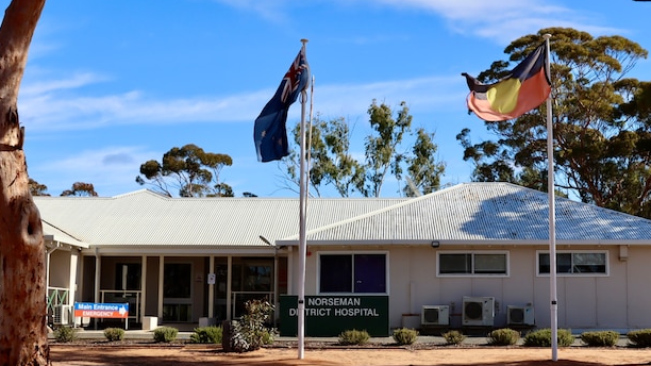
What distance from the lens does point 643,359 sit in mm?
17355

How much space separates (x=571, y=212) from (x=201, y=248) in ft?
35.9

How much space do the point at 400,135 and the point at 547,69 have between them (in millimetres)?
32406

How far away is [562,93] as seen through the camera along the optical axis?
38.3 meters

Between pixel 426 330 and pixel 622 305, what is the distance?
211 inches

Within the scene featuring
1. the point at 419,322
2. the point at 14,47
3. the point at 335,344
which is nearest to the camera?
the point at 14,47

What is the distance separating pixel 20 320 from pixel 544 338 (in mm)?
12263

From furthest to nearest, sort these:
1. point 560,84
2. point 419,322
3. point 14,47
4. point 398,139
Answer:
1. point 398,139
2. point 560,84
3. point 419,322
4. point 14,47

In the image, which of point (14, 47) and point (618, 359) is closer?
point (14, 47)

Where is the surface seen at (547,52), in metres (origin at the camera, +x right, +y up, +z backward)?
(3.96, 2.32, -16.34)

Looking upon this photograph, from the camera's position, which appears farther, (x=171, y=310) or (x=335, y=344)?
(x=171, y=310)

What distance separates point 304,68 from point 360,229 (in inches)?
390

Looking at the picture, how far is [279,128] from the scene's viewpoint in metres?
16.7

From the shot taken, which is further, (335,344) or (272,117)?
(335,344)

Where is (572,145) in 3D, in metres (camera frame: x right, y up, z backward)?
(10.52, 1.61, -38.96)

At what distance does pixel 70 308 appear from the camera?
26.1 metres

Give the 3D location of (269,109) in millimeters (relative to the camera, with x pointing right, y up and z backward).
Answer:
(-1025, 1360, -16989)

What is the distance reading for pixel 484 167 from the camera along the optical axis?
43753 millimetres

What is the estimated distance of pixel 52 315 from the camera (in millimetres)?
25184

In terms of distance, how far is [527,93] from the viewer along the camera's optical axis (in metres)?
16.4

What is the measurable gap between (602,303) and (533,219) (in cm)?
313

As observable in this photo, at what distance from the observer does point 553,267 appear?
646 inches

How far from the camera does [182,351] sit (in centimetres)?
1858
